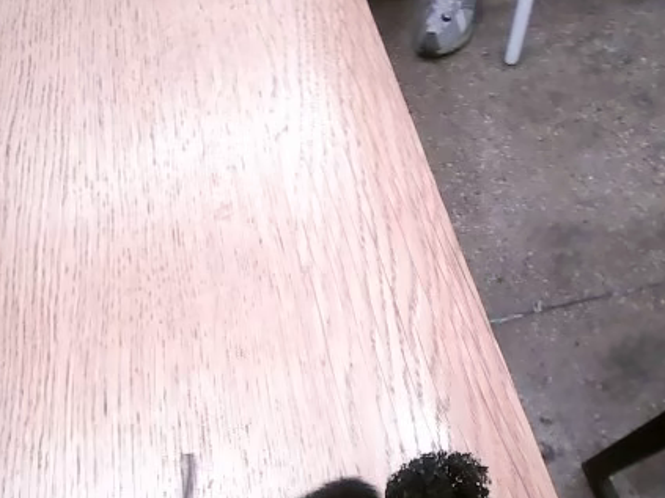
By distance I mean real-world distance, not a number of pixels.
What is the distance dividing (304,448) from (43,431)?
0.243 feet

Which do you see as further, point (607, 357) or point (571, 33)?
point (571, 33)

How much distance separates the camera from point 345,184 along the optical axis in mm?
188

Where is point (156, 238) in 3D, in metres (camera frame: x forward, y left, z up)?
(0.183, 0.059, 0.003)

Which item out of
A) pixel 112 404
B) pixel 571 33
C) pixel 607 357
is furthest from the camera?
pixel 571 33

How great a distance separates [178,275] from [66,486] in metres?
0.067

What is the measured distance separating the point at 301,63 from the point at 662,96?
4.327 ft

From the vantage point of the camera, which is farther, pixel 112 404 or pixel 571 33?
pixel 571 33

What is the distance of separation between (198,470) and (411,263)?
0.285 ft

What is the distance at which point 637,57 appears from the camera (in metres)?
1.314

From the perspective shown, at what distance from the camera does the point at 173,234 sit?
0.602ft

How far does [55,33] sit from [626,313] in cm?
102.8

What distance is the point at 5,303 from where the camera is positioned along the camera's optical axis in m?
0.174

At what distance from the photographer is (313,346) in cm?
15.7

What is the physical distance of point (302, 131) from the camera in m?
0.204

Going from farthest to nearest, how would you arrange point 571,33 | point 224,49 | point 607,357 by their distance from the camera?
1. point 571,33
2. point 607,357
3. point 224,49

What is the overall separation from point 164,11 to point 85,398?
173 millimetres

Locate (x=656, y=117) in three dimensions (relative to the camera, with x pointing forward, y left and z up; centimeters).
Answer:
(121.8, -73.7, 29.9)

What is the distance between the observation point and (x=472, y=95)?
1.300 meters

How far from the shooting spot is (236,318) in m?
0.164

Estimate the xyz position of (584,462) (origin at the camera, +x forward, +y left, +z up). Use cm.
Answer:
(85.5, -42.3, -35.9)

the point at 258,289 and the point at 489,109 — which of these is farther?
the point at 489,109

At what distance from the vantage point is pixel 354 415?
0.474ft
